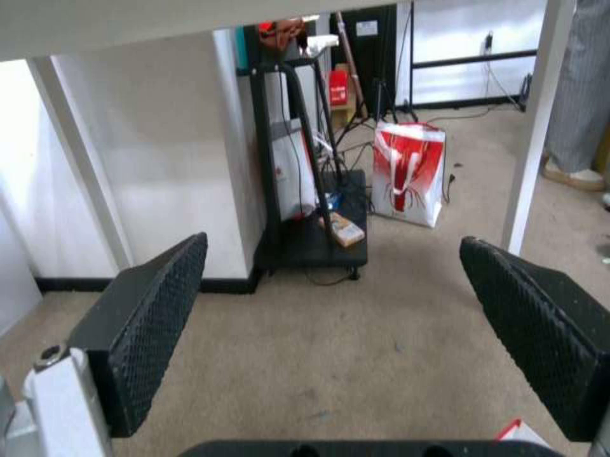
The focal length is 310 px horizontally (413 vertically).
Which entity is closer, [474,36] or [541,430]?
[541,430]

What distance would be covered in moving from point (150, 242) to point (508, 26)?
2791 mm

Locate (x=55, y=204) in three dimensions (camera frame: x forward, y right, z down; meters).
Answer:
(1.083, -0.890, -0.070)

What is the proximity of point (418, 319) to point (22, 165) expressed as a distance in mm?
1363

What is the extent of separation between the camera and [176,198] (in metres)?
1.002

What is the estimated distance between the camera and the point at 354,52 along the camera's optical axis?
255.8 centimetres

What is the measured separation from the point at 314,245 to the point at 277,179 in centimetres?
22.8

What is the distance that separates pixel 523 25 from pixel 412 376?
259.2 cm

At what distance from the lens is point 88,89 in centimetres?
90.1

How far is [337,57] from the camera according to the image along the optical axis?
2597mm

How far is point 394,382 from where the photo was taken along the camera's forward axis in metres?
0.784

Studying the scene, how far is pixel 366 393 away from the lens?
768 mm

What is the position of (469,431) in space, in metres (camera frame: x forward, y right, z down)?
(0.656, 0.350, 0.324)

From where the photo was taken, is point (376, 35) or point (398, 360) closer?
point (398, 360)

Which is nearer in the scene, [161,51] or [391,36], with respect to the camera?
[161,51]

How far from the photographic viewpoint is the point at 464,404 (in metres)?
0.714

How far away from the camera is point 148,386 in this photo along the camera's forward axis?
78mm
